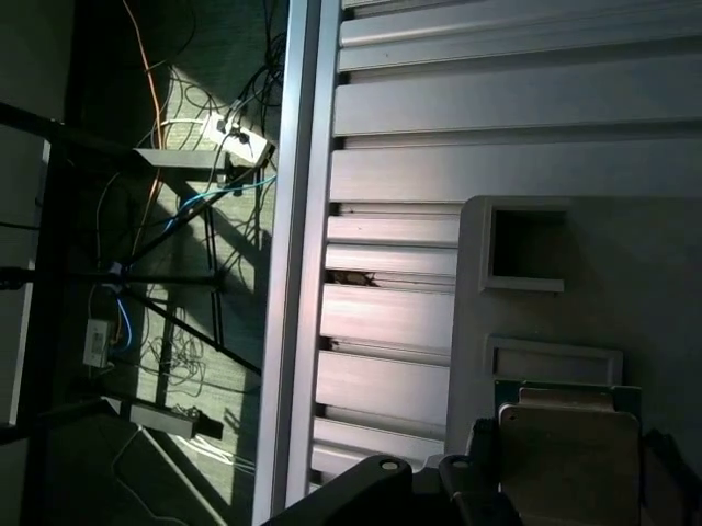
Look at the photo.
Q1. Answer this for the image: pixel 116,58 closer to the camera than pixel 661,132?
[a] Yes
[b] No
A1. [b] No

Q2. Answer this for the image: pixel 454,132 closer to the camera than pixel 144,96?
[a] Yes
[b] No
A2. [a] Yes

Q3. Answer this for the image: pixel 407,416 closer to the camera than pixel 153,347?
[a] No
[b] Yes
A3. [b] Yes

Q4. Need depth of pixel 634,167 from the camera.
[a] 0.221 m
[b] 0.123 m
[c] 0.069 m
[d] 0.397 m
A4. [a] 0.221 m

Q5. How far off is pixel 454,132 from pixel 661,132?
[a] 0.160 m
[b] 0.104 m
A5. [b] 0.104 m

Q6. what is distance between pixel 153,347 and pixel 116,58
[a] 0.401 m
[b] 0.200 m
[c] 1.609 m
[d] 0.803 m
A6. [d] 0.803 m

